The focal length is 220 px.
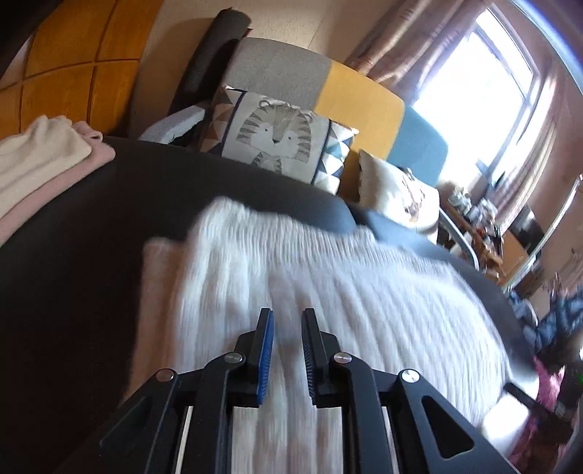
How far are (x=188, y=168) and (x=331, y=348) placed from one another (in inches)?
11.67

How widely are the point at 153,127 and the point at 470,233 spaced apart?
1614mm

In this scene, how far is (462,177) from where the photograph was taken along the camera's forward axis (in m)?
1.198

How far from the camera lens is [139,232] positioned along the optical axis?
17.7 cm

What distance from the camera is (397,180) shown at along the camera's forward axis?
0.782m

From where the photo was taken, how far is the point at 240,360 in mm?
76

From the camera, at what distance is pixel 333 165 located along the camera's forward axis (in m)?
0.737

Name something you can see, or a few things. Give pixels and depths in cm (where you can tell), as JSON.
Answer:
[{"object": "tiger cushion", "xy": [277, 135], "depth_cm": 65.5}, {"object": "cream ribbed knit sweater", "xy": [346, 270], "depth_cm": 19.9}, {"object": "black table", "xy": [73, 237]}]

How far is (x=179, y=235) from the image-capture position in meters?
0.194

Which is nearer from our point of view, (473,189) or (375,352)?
(375,352)

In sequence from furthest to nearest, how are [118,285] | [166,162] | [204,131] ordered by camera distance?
1. [204,131]
2. [166,162]
3. [118,285]

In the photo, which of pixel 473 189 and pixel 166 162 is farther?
pixel 473 189

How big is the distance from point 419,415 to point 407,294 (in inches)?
7.04

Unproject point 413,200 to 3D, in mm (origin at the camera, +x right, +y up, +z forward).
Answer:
(528, 228, 808)

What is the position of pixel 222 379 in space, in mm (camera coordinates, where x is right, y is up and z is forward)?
(-21, -41, 65)

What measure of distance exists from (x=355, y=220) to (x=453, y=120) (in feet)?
4.421

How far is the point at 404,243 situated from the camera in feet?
1.243

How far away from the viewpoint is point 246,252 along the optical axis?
0.175 m
